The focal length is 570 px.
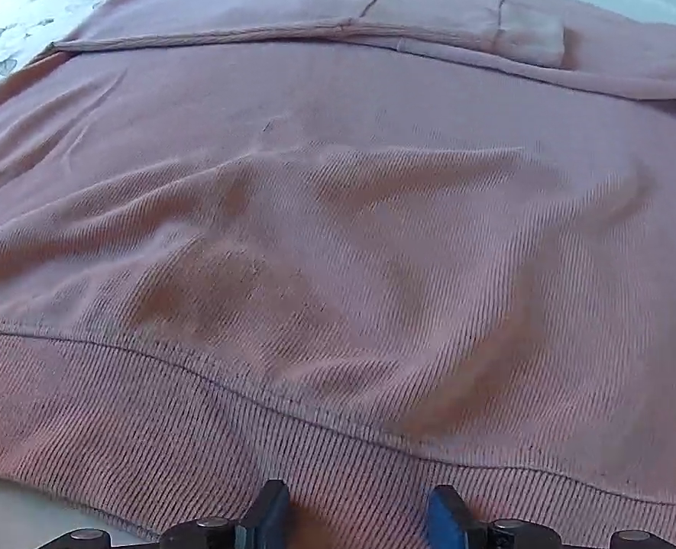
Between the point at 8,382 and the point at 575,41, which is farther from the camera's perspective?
the point at 575,41

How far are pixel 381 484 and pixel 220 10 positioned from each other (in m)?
0.405

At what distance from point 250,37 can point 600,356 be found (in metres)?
0.311

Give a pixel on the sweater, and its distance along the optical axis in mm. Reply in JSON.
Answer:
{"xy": [325, 217], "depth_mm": 230}

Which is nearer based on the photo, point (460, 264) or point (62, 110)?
point (460, 264)

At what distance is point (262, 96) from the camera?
0.311m

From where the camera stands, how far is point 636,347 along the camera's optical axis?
0.187 metres

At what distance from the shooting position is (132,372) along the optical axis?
172 millimetres

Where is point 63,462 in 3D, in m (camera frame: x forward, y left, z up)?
(0.151, 0.083, -0.053)

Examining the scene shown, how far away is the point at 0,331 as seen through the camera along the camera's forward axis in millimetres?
188

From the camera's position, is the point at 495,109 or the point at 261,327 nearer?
the point at 261,327

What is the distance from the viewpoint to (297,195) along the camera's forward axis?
237 millimetres

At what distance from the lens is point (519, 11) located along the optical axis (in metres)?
0.405

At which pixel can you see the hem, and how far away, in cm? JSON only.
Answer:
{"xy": [516, 485], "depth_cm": 13.1}

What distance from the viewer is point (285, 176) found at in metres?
0.245

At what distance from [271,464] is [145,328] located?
6.7 cm

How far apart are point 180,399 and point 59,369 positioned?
4.7 centimetres

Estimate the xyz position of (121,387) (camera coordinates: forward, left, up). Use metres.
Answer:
(0.169, 0.069, -0.034)

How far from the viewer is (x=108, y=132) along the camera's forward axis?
0.294m
